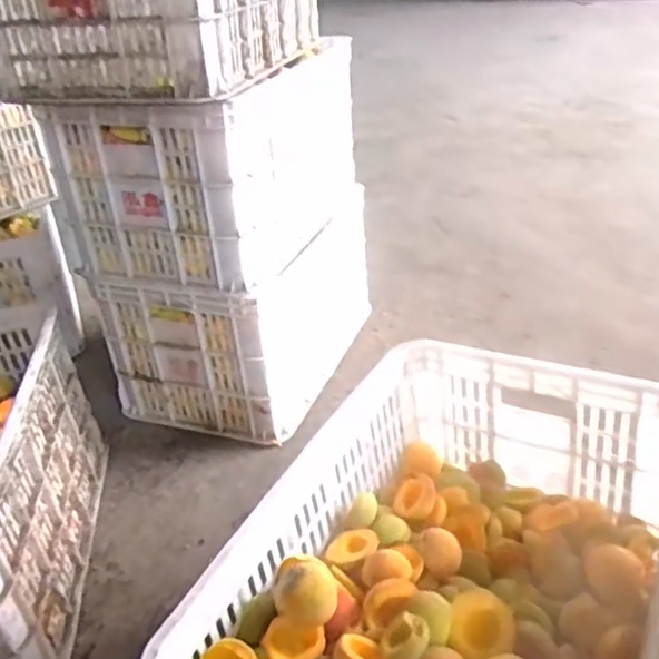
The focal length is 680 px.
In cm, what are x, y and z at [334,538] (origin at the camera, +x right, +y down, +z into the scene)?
(0.5, 22.3, 72.4)

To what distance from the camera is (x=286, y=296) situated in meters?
1.08

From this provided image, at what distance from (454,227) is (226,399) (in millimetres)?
1093

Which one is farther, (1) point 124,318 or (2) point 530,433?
(1) point 124,318

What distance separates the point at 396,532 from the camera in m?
0.72

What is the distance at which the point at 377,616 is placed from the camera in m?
0.61

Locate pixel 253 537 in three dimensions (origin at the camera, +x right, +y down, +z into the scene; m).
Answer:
(-0.070, 0.189, 0.617)

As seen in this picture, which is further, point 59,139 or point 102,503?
point 102,503

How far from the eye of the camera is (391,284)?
1.70 m

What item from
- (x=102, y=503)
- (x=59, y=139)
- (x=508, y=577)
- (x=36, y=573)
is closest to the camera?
(x=508, y=577)

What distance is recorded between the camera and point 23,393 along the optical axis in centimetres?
83.7

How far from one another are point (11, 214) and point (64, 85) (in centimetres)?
67.0

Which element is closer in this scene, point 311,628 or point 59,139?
point 311,628

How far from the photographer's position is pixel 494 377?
2.600 ft

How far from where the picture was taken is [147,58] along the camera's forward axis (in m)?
0.80

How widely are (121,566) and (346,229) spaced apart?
0.67m

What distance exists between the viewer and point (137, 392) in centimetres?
117.2

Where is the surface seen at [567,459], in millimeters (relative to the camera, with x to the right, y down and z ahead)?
(274, 150, 781)

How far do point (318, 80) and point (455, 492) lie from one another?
694mm

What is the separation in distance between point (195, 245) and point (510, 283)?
672mm

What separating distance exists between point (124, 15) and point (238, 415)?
598 millimetres

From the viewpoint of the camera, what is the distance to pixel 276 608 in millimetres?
598

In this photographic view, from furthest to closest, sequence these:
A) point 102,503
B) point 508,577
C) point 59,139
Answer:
point 102,503, point 59,139, point 508,577
